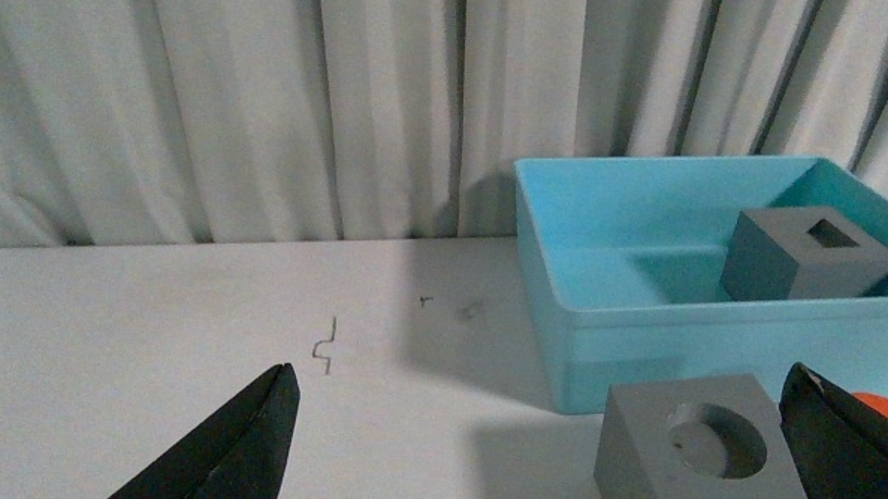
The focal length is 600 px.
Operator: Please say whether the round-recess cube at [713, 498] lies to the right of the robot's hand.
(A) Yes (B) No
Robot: A
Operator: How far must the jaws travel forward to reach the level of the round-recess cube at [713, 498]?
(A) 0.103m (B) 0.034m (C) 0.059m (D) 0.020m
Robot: A
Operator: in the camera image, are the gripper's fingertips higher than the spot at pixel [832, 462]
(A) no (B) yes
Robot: B
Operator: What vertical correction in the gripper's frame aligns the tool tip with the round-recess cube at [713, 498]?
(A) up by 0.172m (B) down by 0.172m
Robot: B
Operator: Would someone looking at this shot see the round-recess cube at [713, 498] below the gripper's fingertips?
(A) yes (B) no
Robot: A
